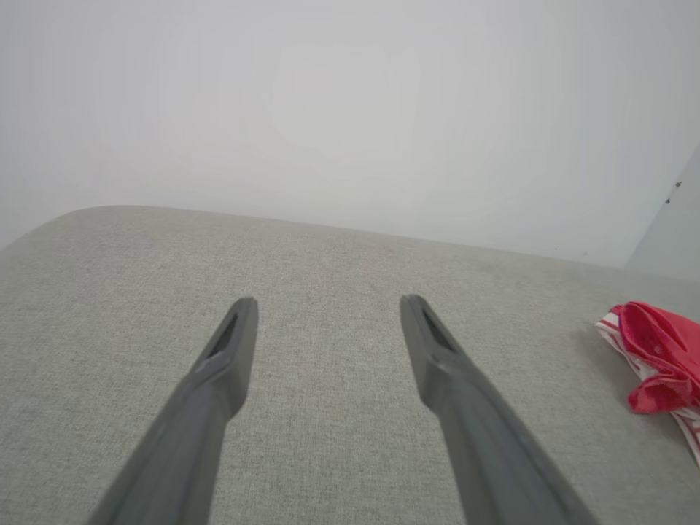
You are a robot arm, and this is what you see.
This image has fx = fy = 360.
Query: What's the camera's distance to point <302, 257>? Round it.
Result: about 42 cm
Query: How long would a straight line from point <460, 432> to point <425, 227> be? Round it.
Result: about 66 cm
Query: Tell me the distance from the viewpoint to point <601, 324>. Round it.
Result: about 36 cm
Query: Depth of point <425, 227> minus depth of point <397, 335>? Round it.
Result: about 39 cm
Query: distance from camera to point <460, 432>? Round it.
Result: about 7 cm
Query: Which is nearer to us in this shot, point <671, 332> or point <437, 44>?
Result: point <671, 332>
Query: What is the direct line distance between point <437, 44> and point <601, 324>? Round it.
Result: about 46 cm
